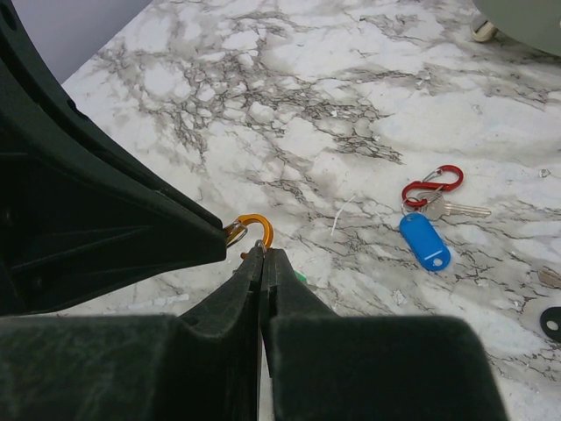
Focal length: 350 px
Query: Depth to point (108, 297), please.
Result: 33 cm
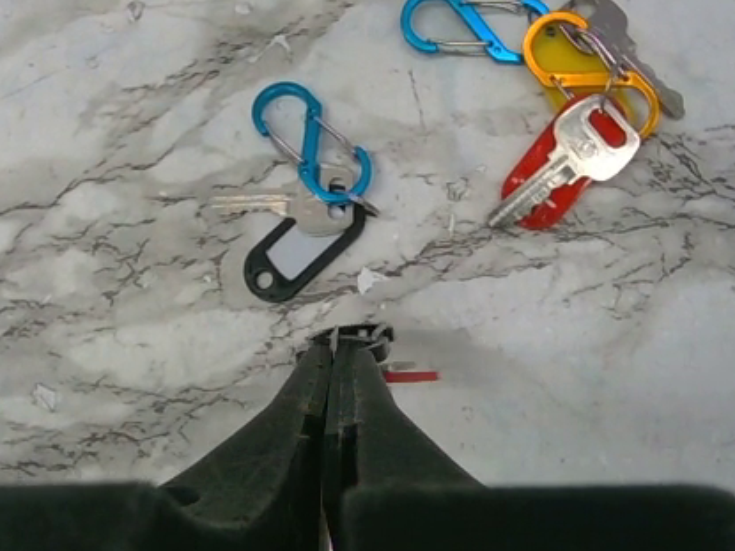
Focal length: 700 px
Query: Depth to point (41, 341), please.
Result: 25 cm
